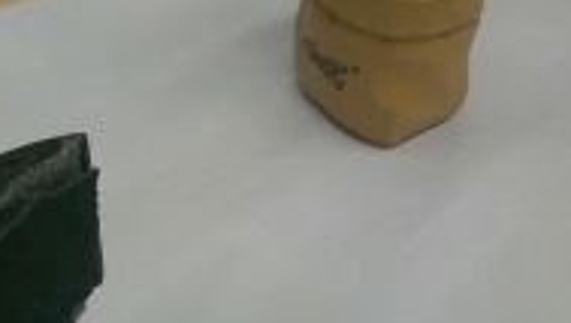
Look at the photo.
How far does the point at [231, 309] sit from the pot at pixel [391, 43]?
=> about 4.5 inches
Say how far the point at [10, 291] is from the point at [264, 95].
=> about 9.9 inches
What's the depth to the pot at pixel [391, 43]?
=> about 9.9 inches
